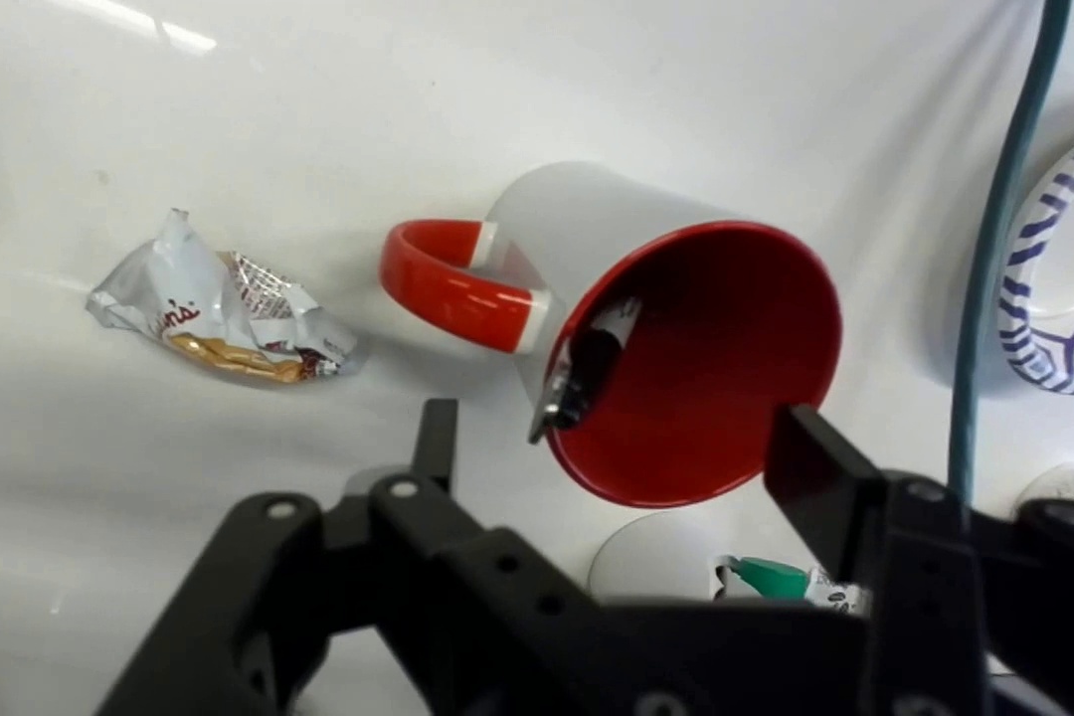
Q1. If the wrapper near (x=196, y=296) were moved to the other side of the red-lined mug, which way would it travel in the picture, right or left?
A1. Right.

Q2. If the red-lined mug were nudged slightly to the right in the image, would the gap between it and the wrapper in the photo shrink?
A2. No.

